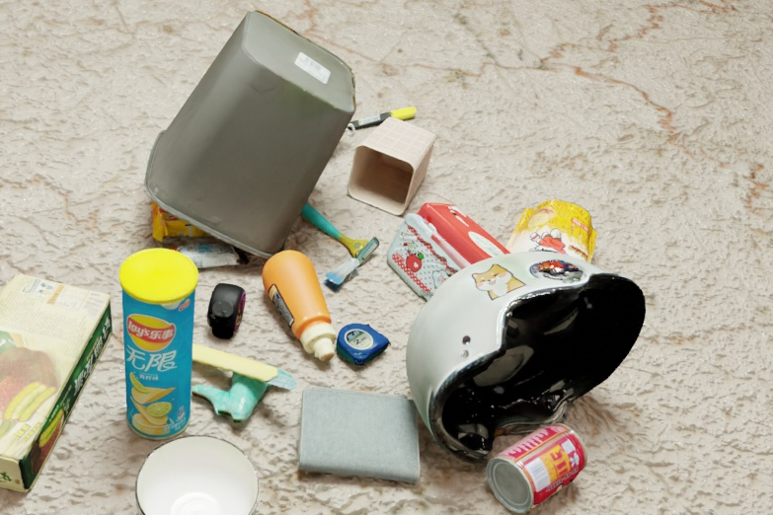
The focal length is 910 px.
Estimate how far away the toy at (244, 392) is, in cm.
100.1
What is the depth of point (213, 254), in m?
1.127
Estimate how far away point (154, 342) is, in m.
0.866
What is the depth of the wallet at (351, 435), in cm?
98.0
